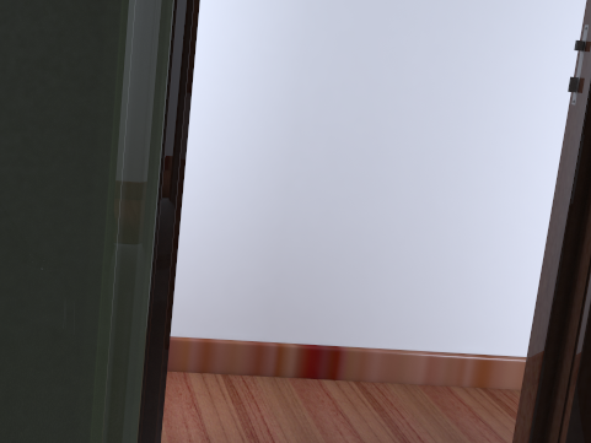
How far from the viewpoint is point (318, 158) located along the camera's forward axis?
3387 millimetres

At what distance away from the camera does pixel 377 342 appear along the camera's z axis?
353 centimetres

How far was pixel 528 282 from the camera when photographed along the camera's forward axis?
3.59m

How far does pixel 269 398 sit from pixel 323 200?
64cm

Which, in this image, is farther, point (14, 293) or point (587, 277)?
point (587, 277)

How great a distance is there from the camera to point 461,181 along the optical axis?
3.49 metres

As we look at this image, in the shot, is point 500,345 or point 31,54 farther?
point 500,345

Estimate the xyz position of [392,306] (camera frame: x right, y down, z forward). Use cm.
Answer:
(31, 27, 352)

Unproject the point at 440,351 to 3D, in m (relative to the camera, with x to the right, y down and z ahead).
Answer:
(0.47, 0.43, 3.58)

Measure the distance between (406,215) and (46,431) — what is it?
256cm

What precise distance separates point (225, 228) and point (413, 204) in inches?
23.7

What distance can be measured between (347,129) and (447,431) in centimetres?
97

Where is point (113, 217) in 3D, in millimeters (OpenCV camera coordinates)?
(-161, -3, 963)

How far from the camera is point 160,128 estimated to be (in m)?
0.96

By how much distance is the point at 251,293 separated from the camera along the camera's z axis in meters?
3.42

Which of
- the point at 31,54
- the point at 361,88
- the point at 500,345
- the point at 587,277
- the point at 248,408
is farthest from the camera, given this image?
the point at 500,345

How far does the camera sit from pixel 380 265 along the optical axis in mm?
3485

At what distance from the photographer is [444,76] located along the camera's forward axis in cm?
342

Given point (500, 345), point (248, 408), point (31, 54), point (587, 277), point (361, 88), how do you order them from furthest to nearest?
point (500, 345)
point (361, 88)
point (248, 408)
point (587, 277)
point (31, 54)

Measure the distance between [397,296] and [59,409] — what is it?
259 cm

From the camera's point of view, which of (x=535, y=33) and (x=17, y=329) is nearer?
(x=17, y=329)

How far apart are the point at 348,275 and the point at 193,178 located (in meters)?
0.58

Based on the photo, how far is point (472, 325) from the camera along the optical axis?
11.8 feet
